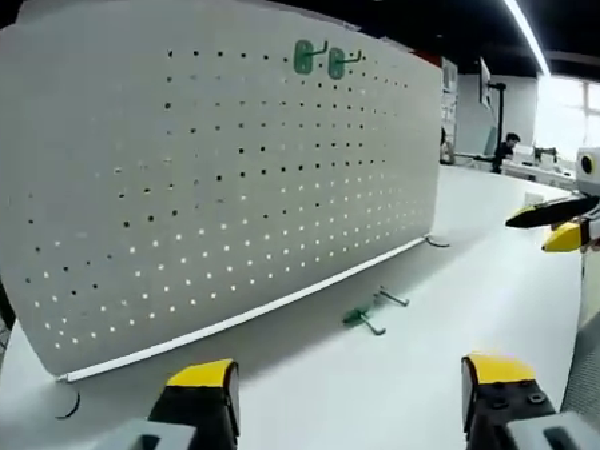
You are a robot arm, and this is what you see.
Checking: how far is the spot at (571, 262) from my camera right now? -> 16 inches
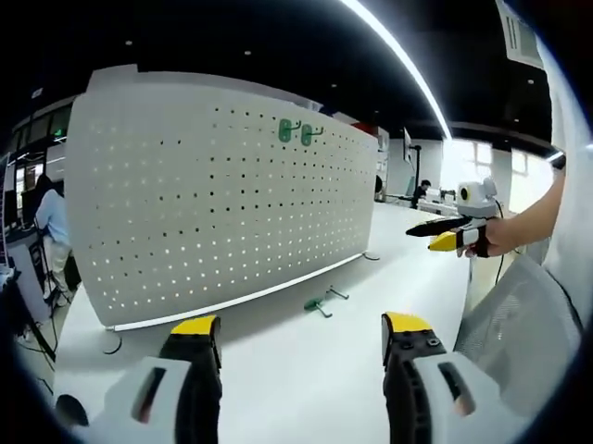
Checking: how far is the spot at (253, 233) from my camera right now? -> 13 inches
